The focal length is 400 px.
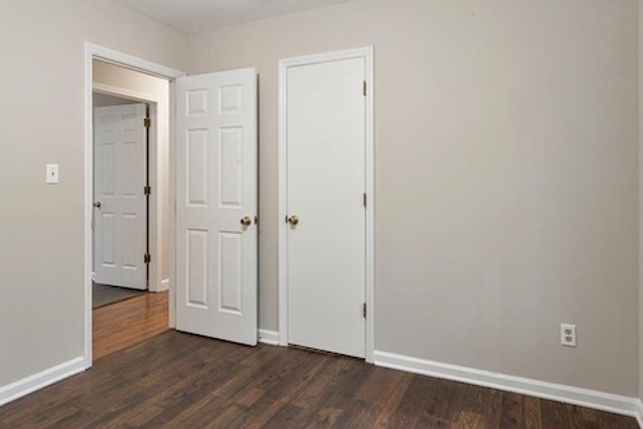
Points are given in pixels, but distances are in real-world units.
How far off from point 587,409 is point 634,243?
2.96 feet

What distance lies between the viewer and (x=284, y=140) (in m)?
2.92

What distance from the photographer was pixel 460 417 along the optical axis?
211cm

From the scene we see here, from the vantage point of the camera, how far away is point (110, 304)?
13.2 feet

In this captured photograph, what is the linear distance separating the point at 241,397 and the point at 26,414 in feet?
3.59

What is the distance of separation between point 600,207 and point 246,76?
2388 mm

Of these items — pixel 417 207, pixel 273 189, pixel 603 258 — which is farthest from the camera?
pixel 273 189

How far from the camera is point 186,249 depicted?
3.26 metres

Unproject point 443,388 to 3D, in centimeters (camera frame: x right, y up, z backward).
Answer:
(71, -101, -242)

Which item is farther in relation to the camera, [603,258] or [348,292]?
[348,292]

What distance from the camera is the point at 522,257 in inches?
91.1

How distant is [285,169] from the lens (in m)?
2.94

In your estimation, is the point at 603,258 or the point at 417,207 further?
the point at 417,207

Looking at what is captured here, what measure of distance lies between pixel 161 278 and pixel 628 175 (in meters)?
4.24

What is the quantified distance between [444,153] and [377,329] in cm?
123

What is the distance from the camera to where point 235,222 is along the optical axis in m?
3.03

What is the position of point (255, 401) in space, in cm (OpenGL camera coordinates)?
(-36, -102, -228)

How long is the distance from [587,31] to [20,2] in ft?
10.2

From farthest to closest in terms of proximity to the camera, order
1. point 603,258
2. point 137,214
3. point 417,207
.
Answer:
1. point 137,214
2. point 417,207
3. point 603,258

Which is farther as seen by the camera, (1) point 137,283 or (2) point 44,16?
(1) point 137,283

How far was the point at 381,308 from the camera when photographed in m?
2.69

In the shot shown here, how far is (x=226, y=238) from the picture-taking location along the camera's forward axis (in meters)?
3.09

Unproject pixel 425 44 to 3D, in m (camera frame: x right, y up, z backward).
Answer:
(0.65, 1.06, -2.46)
